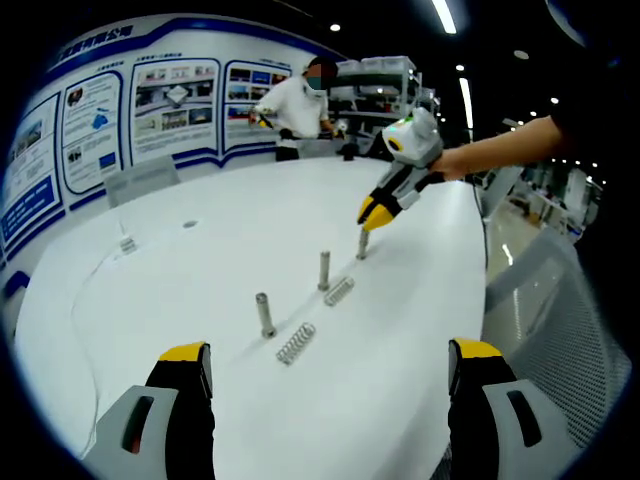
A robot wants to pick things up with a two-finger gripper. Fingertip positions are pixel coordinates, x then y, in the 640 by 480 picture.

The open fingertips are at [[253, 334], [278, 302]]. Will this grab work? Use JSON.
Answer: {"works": true}

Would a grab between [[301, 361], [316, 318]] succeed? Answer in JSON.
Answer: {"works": false, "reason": "misses"}

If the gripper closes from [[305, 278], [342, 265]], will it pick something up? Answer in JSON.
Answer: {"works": true}

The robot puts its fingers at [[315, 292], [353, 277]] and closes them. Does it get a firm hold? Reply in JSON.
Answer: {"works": false, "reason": "misses"}

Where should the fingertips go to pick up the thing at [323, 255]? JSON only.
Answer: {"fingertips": [[304, 275], [344, 268]]}

